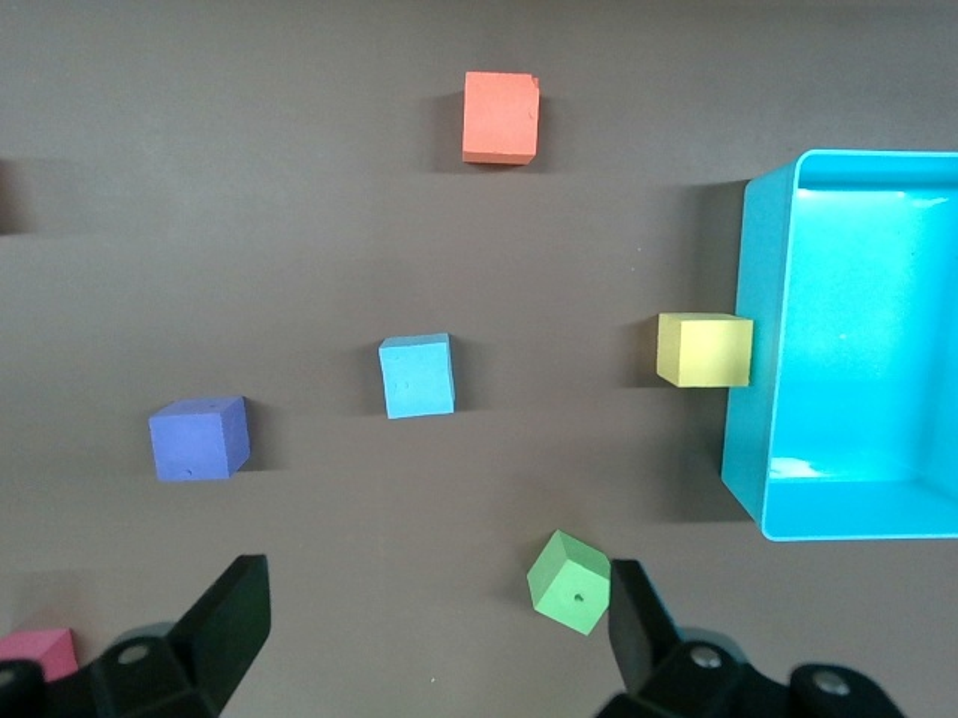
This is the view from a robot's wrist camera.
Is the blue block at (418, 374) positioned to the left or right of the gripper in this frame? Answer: It's left for the blue block at (418, 374).
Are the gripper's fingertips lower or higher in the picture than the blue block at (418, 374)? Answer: In the picture, the gripper's fingertips appear lower than the blue block at (418, 374).
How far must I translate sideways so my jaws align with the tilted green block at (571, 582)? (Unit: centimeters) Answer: Best guess: 9.6 centimeters right.
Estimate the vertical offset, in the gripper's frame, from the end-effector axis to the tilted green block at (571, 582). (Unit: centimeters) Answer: It's 18.7 centimeters down in the gripper's frame.
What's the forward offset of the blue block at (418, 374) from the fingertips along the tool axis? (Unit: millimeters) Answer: Roughly 334 millimeters.
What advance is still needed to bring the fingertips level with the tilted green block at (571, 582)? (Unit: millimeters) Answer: 351 millimeters along the approach axis.
